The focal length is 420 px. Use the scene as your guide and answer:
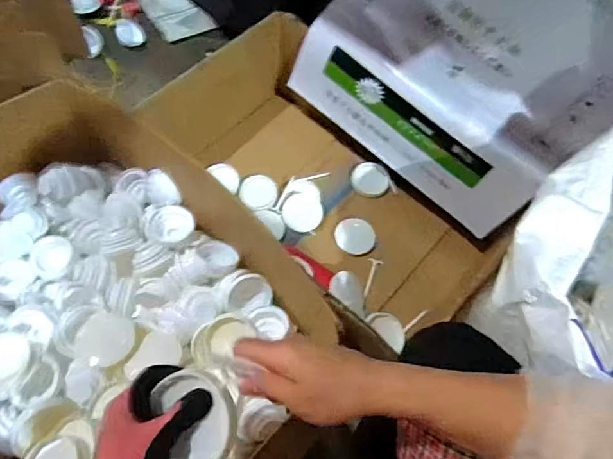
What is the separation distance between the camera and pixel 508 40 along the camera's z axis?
0.852 meters

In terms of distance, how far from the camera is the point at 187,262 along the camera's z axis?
0.759m

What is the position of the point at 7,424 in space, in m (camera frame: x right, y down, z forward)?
(-0.431, 0.281, 0.562)

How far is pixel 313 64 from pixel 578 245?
64.1 cm

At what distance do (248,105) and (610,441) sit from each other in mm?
929

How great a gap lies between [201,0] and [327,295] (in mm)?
1072

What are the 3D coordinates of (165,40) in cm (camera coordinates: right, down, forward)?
(-43.6, -58.0, 126.1)

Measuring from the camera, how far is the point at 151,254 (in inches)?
29.64

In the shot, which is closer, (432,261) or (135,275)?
(135,275)

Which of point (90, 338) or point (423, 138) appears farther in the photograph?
point (423, 138)

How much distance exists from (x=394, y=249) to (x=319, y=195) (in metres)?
0.210

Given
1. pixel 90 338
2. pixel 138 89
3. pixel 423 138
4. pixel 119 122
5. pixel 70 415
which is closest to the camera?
pixel 70 415

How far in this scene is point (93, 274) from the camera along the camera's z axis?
0.742 meters

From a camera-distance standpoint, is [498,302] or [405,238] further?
[405,238]

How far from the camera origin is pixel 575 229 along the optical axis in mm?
593

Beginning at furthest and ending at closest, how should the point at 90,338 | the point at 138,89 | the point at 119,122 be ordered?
the point at 138,89 > the point at 119,122 > the point at 90,338

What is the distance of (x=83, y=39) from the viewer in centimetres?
121.2

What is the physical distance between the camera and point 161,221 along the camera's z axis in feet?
2.585

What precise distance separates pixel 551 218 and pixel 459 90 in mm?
368

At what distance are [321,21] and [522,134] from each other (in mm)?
471

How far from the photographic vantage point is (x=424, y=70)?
2.904 ft

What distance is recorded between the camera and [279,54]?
3.359 feet

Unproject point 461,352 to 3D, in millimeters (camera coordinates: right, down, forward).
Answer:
(168, 136, 478)
